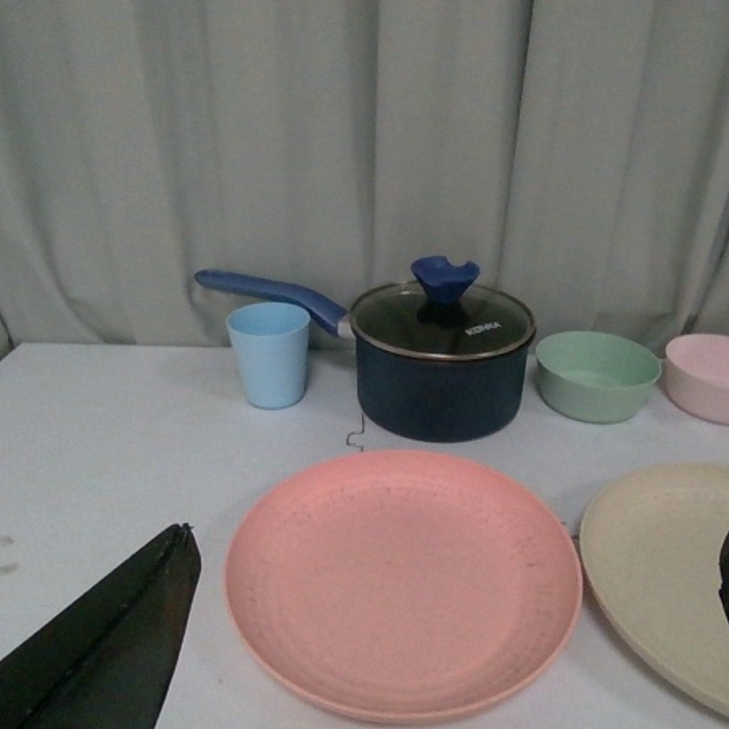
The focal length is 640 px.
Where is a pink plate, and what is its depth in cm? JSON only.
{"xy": [403, 581], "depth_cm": 43.3}
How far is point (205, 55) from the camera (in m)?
0.543
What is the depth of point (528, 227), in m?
0.611
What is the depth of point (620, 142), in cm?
56.3
